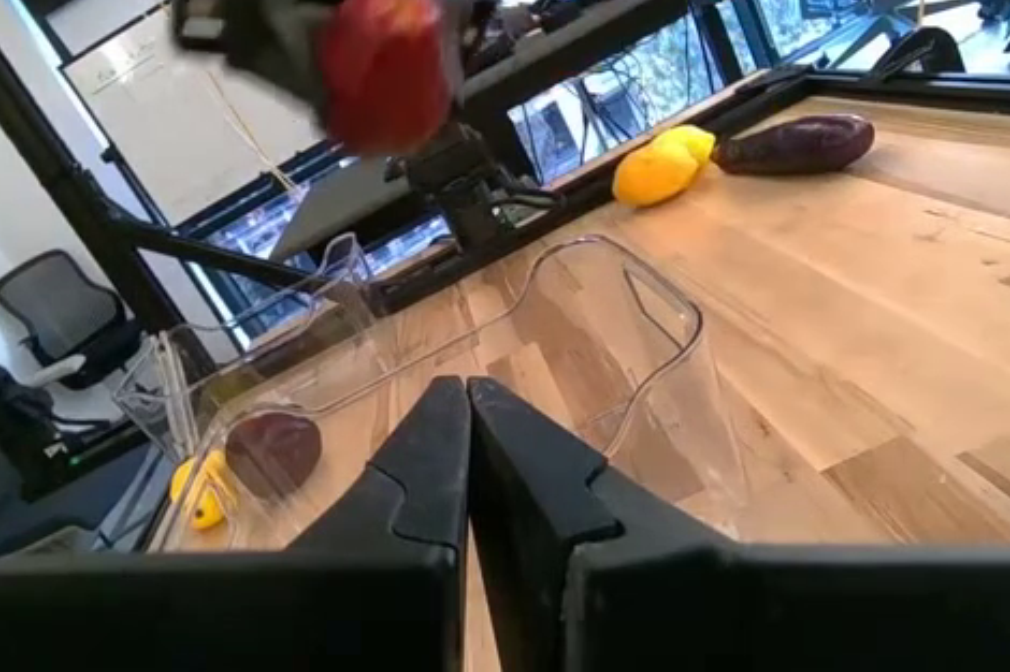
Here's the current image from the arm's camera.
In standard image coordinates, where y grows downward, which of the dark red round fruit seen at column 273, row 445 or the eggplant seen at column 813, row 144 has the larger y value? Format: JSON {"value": "the dark red round fruit"}
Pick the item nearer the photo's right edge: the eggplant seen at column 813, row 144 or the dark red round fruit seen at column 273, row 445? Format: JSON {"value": "the eggplant"}
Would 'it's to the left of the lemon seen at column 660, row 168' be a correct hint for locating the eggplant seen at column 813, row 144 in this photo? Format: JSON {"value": "no"}
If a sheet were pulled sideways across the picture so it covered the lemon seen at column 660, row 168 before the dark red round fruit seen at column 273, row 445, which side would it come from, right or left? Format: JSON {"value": "right"}
